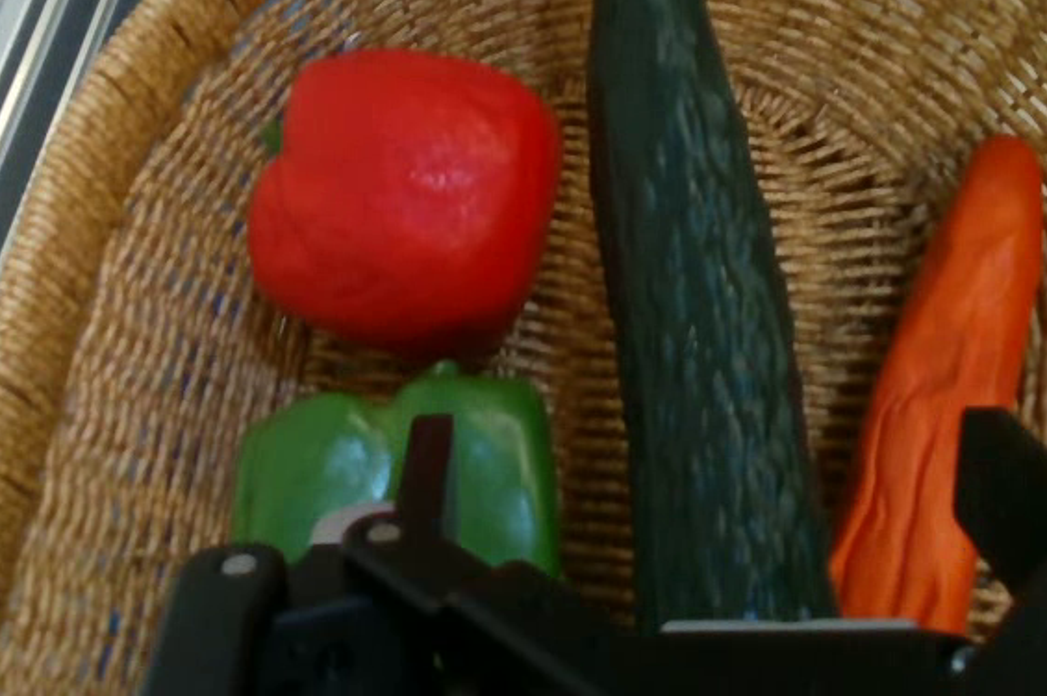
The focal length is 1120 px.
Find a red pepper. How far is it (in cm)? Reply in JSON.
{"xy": [399, 219], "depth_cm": 23.1}
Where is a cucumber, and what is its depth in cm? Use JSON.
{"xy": [732, 539], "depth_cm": 19.2}
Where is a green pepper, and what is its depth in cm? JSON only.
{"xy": [325, 456], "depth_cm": 21.2}
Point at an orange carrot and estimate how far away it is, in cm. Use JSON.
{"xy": [905, 561], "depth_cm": 22.4}
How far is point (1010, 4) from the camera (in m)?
0.27
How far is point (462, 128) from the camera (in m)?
0.24
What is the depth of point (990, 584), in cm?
25.3
